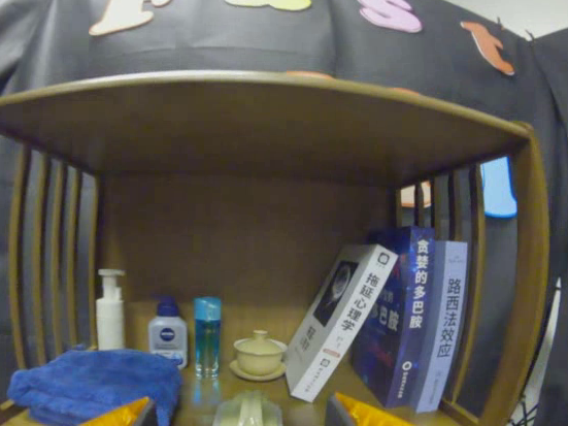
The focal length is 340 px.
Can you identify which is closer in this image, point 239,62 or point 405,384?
point 405,384

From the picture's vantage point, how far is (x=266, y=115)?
0.320 meters

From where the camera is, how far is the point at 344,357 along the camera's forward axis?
0.547 m

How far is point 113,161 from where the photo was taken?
459mm

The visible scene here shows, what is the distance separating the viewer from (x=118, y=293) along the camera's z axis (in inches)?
18.11

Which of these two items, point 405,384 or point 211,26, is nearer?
point 405,384

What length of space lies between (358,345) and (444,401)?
19.7cm

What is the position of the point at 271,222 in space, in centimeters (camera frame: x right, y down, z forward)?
(-2.1, 1.8, 58.7)

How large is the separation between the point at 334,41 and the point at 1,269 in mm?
961

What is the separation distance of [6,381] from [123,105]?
0.691 meters

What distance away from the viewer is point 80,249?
486 millimetres

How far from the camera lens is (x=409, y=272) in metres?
0.384

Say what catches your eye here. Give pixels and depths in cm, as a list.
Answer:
- cabinet (247,127): 35.6 cm

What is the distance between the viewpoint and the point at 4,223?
535 millimetres

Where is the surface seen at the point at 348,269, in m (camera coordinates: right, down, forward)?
(0.096, 0.092, 0.481)

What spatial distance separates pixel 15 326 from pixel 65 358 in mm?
82

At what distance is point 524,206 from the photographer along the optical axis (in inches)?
10.96

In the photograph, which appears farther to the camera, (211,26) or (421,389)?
(211,26)
